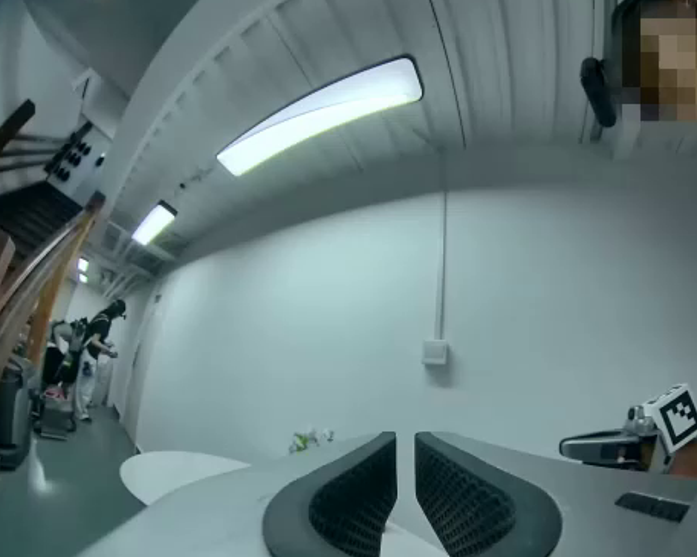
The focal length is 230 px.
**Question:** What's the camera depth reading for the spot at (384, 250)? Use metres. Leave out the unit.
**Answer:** 1.11

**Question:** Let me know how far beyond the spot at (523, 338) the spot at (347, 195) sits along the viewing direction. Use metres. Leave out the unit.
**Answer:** 0.90

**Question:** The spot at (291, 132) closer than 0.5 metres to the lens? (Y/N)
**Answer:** N

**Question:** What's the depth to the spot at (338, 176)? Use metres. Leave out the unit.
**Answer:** 1.70

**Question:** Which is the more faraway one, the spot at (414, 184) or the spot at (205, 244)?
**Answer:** spot at (205, 244)

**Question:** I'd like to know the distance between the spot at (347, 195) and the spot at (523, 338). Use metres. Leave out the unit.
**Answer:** 1.30

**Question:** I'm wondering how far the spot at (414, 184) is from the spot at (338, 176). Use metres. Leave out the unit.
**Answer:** 0.66

